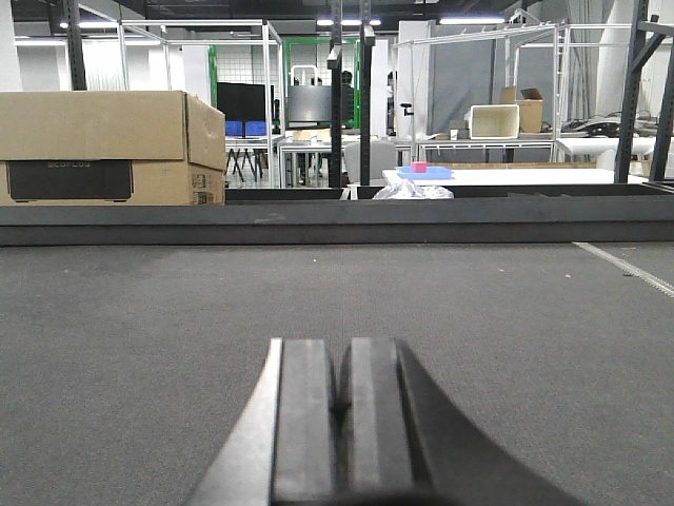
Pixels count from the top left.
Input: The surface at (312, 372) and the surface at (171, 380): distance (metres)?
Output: 0.423
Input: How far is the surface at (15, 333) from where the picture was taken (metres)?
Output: 0.601
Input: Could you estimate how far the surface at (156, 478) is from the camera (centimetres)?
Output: 34.8
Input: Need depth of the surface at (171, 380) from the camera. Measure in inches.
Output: 18.9
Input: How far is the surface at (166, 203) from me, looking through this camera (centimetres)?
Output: 103.3
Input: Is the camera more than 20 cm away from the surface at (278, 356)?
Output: no
